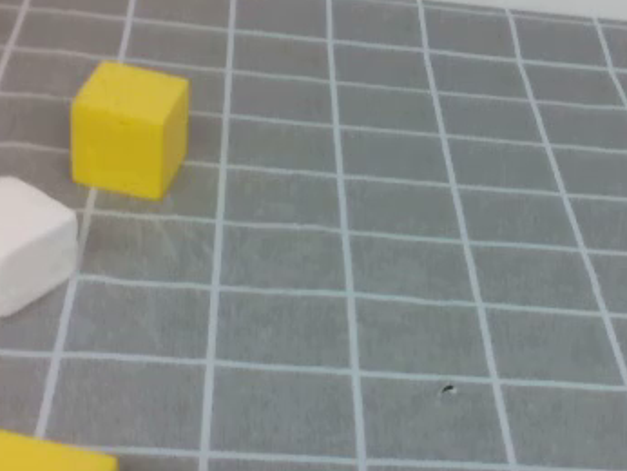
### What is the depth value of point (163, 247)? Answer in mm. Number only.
449

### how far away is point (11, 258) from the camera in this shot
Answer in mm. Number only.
390

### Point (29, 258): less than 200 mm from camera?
no

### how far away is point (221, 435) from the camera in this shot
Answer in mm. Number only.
373

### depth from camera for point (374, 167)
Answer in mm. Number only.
515

